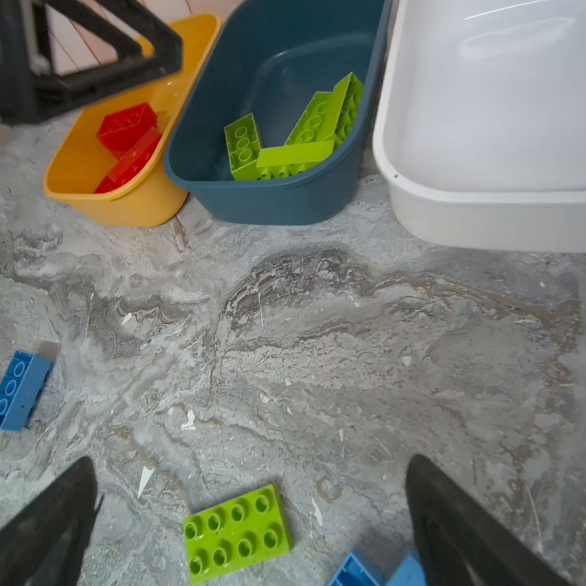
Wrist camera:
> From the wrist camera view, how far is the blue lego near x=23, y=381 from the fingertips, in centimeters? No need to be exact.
Right now, the blue lego near x=23, y=381 is 31cm from the gripper tips.
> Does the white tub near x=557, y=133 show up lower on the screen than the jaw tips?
No.
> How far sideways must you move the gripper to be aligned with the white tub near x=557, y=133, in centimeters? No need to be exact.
To line the gripper up with the white tub near x=557, y=133, it needs to move 21cm right.
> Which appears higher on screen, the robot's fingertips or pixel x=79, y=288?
Pixel x=79, y=288 is higher in the image.
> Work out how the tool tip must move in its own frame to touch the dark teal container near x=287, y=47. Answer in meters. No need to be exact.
The TCP reaches the dark teal container near x=287, y=47 after a tool-frame translation of 0.04m right, 0.15m up and 0.39m forward.
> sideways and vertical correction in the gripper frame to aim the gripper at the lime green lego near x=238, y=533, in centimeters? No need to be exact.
The in-plane displacement from the gripper axis to the lime green lego near x=238, y=533 amounts to 1cm left and 12cm down.
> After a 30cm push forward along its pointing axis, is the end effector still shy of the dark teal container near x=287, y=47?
yes
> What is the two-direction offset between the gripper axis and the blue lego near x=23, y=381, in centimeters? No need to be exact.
To center the blue lego near x=23, y=381 on the tool axis, the gripper moves 22cm left and 12cm down.
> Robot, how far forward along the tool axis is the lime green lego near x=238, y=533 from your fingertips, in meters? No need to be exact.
The along-axis distance from the fingertips to the lime green lego near x=238, y=533 works out to 0.05m.
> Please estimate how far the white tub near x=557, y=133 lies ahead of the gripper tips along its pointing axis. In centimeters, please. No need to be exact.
Looking down the gripper's axis, the fingertips are behind the white tub near x=557, y=133 by 19cm.
